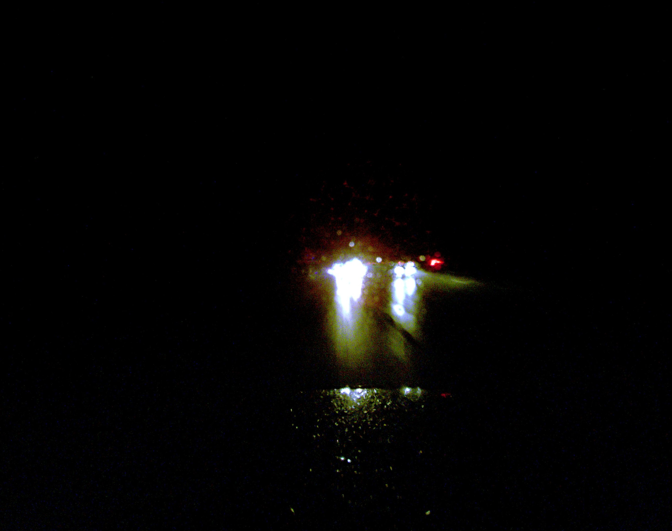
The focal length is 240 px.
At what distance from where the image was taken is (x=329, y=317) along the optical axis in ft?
24.6

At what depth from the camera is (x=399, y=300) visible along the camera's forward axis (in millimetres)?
10386

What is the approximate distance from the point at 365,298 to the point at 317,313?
143 inches

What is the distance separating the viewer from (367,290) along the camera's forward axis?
14464mm

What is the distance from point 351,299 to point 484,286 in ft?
32.0

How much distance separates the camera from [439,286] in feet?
51.5

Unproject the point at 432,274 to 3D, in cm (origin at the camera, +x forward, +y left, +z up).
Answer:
(2477, -994, -72)

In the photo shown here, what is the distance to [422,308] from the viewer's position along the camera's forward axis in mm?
8536

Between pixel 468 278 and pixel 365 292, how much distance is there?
10152 mm

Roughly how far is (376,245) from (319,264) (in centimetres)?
6341

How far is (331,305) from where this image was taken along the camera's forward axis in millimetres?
9612

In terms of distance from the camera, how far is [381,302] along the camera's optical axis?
32.0ft

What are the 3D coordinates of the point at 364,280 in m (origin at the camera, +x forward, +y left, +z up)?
(22.66, -2.63, -1.18)

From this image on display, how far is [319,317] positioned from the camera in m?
7.45

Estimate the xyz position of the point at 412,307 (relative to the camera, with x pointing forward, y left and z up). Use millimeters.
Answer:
(8603, -2758, -1437)

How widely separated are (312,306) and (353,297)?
268cm

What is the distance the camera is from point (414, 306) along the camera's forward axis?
350 inches
